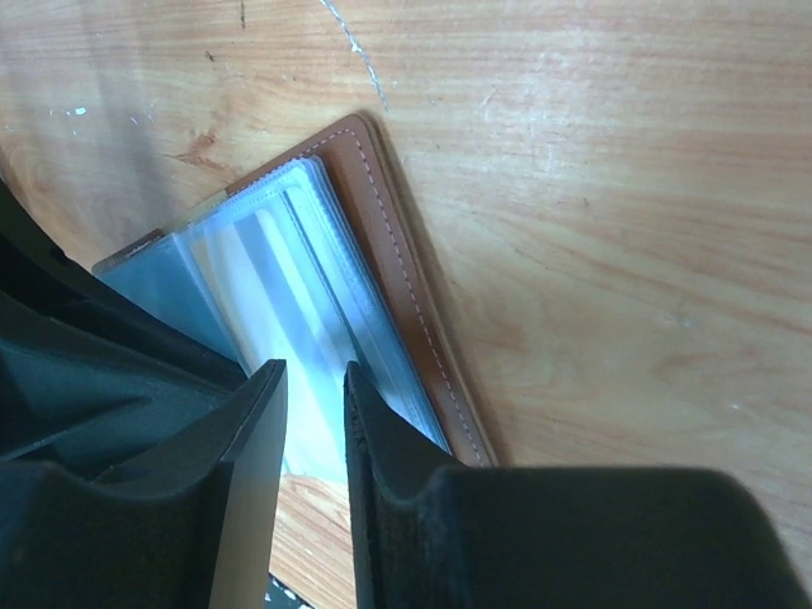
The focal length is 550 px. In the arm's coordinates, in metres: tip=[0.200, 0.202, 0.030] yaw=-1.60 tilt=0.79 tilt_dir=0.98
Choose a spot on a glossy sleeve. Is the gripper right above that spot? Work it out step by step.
Glossy sleeve: pixel (283, 272)
Going straight down, the gripper lands at: (338, 356)
Error right in the picture ≈ -0.020 m
Error up in the picture ≈ 0.021 m
Picture right, in the arm's axes = (cos(yaw), sin(yaw)) = (cos(-1.60), sin(-1.60)) = (-0.029, -1.000)
Picture up, in the arm's axes = (-sin(yaw), cos(yaw)) = (1.000, -0.029)
Move = error right · picture right + error up · picture up = -0.020 · (-0.029, -1.000) + 0.021 · (1.000, -0.029) = (0.022, 0.019) m
Target = tip + move = (0.200, 0.202) + (0.022, 0.019) = (0.222, 0.221) m
Length of the move = √(0.022² + 0.019²) = 0.029 m
Lined up (within 0.02 m)? 0.029 ≥ 0.02, so no
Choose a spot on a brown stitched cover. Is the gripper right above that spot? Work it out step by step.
Brown stitched cover: pixel (397, 242)
Going straight down, the gripper lands at: (338, 356)
Error right in the picture ≈ 0.015 m
Error up in the picture ≈ 0.037 m
Picture right, in the arm's axes = (cos(yaw), sin(yaw)) = (cos(-1.60), sin(-1.60)) = (-0.029, -1.000)
Picture up, in the arm's axes = (-sin(yaw), cos(yaw)) = (1.000, -0.029)
Move = error right · picture right + error up · picture up = 0.015 · (-0.029, -1.000) + 0.037 · (1.000, -0.029) = (0.037, -0.016) m
Target = tip + move = (0.200, 0.202) + (0.037, -0.016) = (0.237, 0.186) m
Length of the move = √(0.037² + (-0.016)²) = 0.040 m
Lined up (within 0.02 m)? 0.040 ≥ 0.02, so no
